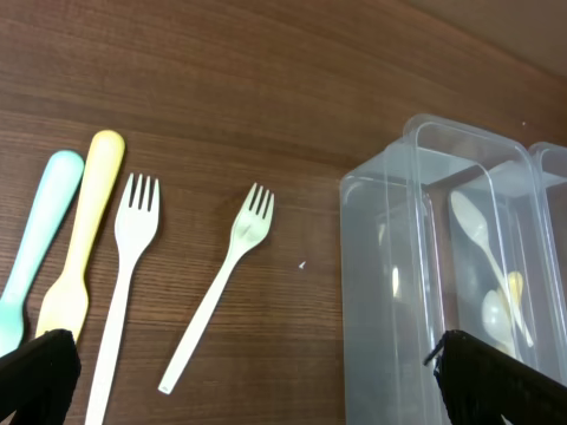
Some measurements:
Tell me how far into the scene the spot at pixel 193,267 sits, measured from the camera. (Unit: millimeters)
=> 273 mm
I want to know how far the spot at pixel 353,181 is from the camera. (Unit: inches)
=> 13.4 in
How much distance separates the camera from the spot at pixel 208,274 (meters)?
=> 0.277 m
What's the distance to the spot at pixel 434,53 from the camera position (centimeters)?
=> 46.3 cm
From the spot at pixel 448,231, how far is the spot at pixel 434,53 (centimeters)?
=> 21.8 cm
